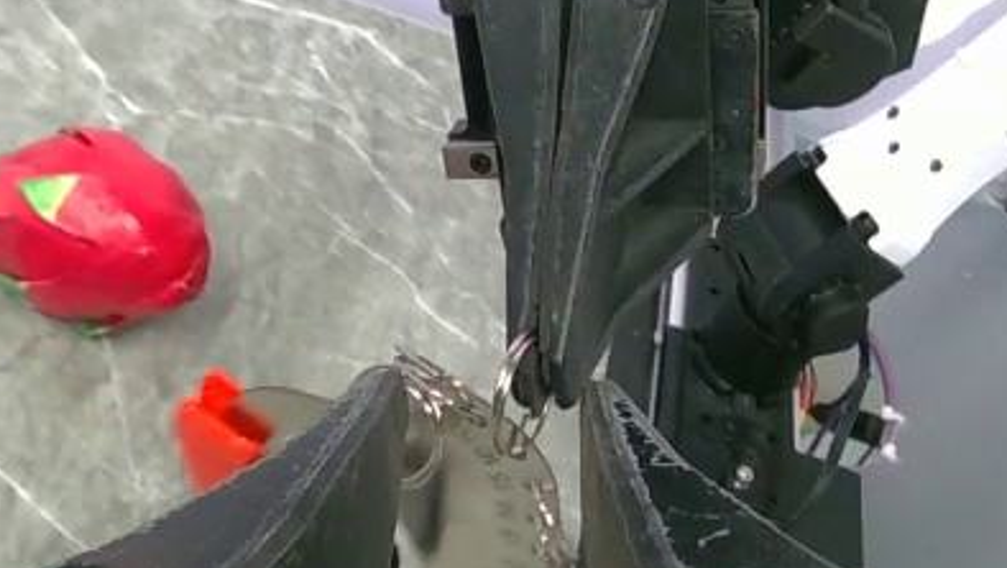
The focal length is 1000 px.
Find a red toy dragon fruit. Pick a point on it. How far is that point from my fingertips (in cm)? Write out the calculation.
Where the fingertips would meet: at (488, 399), depth: about 14.9 cm
Red toy dragon fruit: at (75, 216), depth: about 44.5 cm
Ahead = object depth - fingertip depth = 44.5 - 14.9 = 29.6 cm
Right of the fingertips: about -19.6 cm
Down from the fingertips: about -4.6 cm
Distance = sqrt(ahead^2 + right^2 + down^2) = sqrt(29.6^2 + (-19.6)^2 + (-4.6)^2) = 35.8 cm
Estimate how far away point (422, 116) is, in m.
0.689
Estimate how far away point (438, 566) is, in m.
0.188
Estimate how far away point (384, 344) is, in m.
0.557
